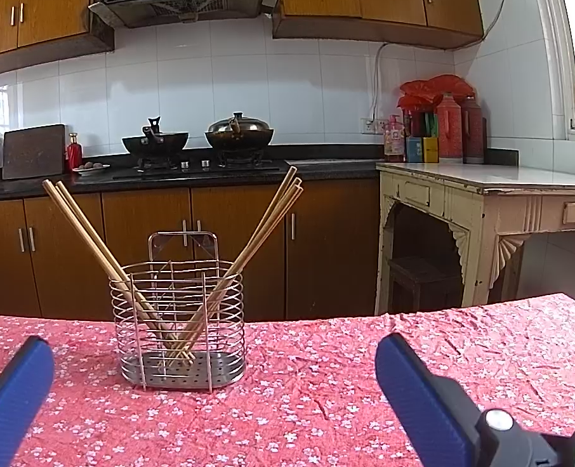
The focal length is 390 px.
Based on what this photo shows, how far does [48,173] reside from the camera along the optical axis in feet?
5.79

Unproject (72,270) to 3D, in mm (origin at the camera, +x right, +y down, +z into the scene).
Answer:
(-891, 159, 1452)

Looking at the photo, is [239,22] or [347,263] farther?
[239,22]

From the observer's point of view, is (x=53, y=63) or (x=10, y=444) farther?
(x=53, y=63)

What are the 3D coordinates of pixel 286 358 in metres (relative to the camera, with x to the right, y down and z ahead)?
(0.002, 0.151, 0.458)

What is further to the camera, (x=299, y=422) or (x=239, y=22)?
(x=239, y=22)

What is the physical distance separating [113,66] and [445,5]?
1765 millimetres

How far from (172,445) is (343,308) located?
1412 millimetres

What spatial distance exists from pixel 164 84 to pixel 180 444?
189.9 cm

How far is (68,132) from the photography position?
182.0 cm

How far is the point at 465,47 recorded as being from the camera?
6.150ft

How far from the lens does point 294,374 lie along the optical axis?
1.388ft

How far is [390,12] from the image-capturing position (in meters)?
1.58

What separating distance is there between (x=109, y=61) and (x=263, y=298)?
146.1 cm

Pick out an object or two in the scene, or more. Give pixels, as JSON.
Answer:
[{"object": "wire utensil holder", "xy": [179, 322]}]

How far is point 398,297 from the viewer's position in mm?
1410

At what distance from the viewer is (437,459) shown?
7.5 cm

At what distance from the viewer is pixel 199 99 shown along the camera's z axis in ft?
6.21
